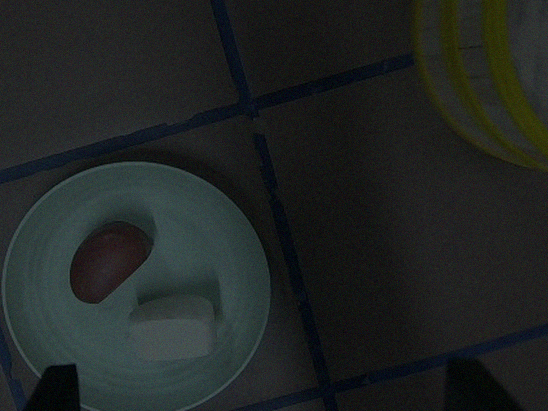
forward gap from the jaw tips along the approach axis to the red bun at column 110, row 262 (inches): 10.3
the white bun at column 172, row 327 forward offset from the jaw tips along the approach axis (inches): 10.3
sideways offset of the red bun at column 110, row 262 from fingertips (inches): 3.3 to the left
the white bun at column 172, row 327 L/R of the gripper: left
